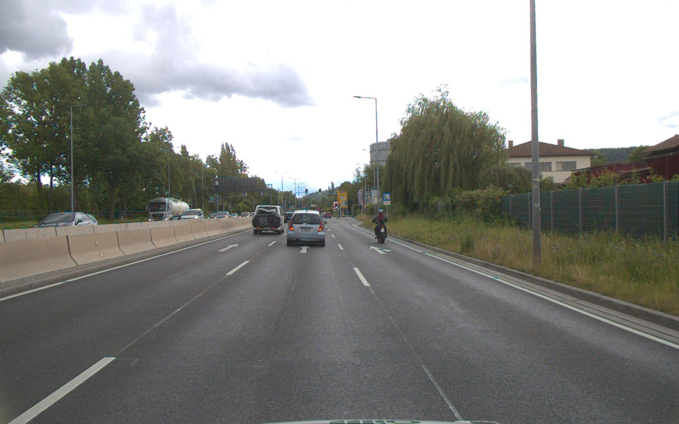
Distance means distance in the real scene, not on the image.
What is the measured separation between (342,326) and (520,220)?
20665mm

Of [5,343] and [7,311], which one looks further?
[7,311]

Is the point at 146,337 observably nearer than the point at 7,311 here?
Yes

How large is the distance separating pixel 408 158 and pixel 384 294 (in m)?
41.0

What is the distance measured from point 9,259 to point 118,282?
6.92ft

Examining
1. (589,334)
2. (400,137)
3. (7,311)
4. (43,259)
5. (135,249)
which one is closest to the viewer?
(589,334)

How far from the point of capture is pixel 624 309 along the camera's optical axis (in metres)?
9.25

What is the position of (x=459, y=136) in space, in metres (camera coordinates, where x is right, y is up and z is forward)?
(10.72, 6.39, 53.43)

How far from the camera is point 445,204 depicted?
1672 inches

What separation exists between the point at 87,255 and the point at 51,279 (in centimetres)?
320

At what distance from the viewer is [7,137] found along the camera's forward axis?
169ft

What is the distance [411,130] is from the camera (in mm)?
54111

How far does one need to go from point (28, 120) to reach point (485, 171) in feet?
158

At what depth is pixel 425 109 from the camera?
174 ft

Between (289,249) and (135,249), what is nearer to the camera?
(135,249)

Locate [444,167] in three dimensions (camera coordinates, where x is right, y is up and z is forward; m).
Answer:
(8.96, 3.53, 51.31)

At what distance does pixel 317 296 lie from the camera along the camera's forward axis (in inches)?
417

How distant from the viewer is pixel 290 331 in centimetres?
735

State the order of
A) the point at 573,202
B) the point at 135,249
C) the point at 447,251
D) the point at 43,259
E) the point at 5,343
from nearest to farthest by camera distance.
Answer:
the point at 5,343 → the point at 43,259 → the point at 135,249 → the point at 573,202 → the point at 447,251

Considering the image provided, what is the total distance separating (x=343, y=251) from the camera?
79.6 feet

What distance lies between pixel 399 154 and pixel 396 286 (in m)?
45.1

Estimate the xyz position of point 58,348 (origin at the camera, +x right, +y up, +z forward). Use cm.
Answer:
(-319, -148, 634)

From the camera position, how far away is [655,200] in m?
15.8
